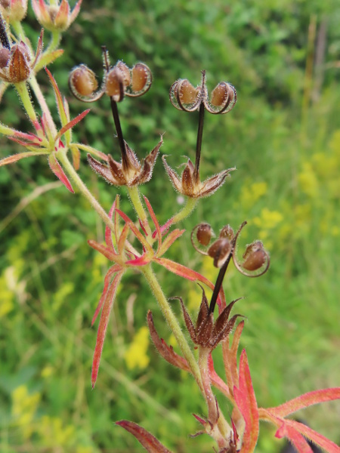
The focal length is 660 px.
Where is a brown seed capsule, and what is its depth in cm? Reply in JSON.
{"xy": [19, 64], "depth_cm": 9.9}
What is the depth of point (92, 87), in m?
0.10
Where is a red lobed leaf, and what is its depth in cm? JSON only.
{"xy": [104, 325], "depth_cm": 9.7}
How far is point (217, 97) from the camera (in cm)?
9.9
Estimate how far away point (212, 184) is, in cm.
10.2
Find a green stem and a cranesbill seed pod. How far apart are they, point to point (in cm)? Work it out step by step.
Green stem: at (172, 323), depth ≈ 9.9 cm
Cranesbill seed pod: at (115, 84), depth ≈ 9.3 cm
Offset across the image ≈ 3.5 cm
Depth offset = 9.9 − 9.3 = 0.6 cm
Distance = √(offset across the image² + depth offset²) = √(3.5² + 0.6²) = 3.6 cm
